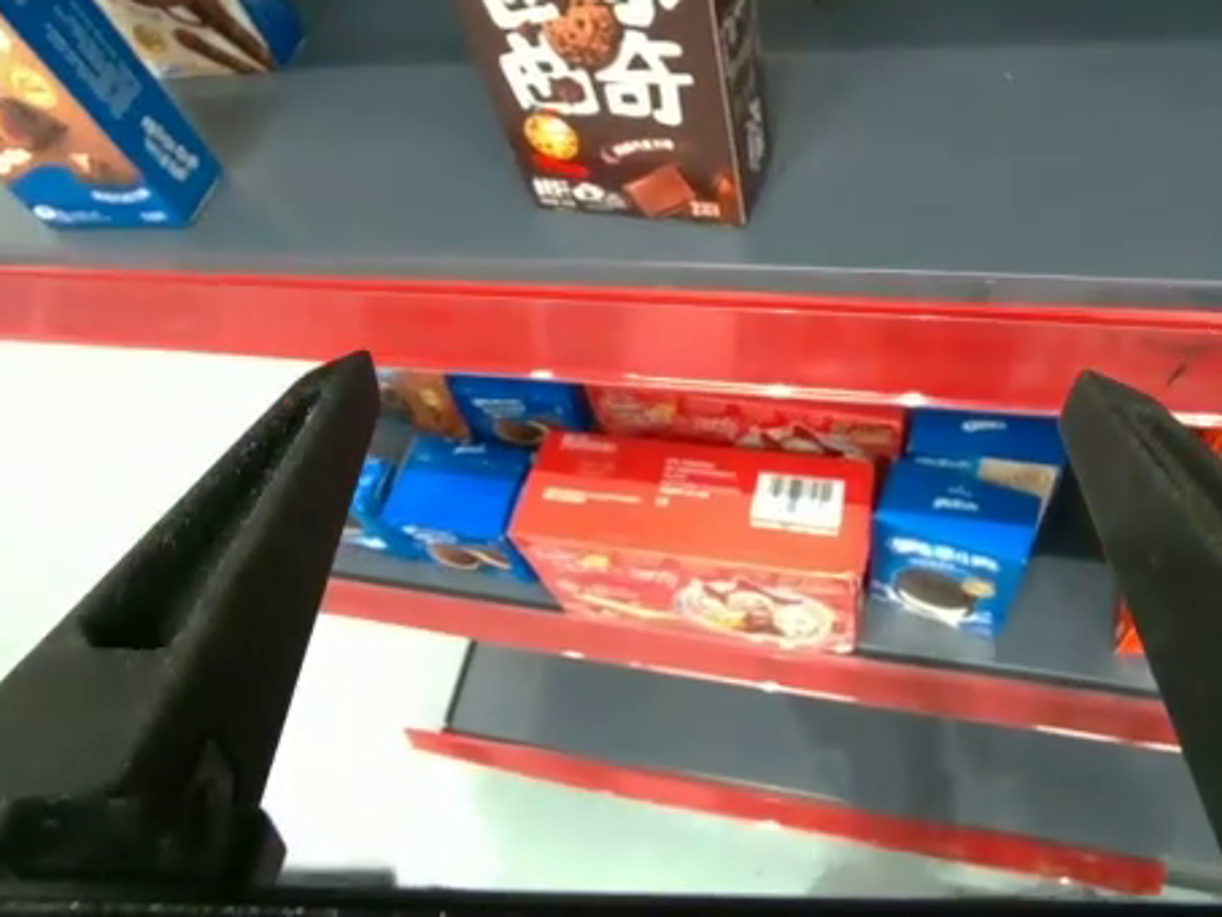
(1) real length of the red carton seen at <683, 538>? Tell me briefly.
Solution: Roughly 9 in.
